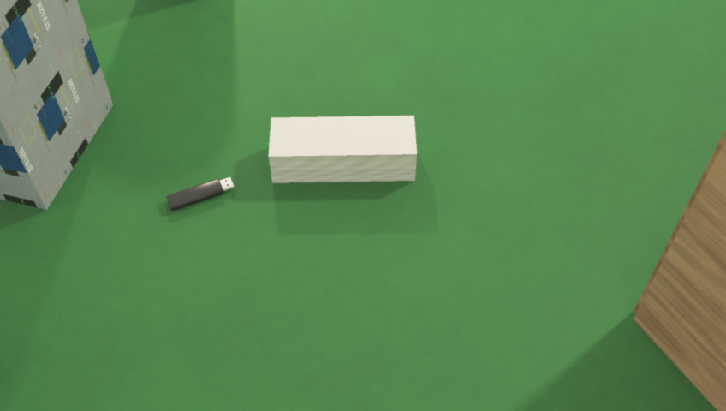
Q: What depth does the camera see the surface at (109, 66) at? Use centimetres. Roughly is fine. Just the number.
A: 56
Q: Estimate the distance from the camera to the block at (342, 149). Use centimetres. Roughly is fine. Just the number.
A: 48
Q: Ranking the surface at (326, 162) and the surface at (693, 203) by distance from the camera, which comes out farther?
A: surface at (326, 162)
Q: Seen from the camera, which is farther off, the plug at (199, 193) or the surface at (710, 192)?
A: plug at (199, 193)
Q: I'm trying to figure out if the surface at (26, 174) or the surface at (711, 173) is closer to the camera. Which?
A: surface at (711, 173)
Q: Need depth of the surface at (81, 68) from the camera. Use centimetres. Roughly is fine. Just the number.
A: 49
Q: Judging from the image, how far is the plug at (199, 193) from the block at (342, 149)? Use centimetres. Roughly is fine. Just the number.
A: 9
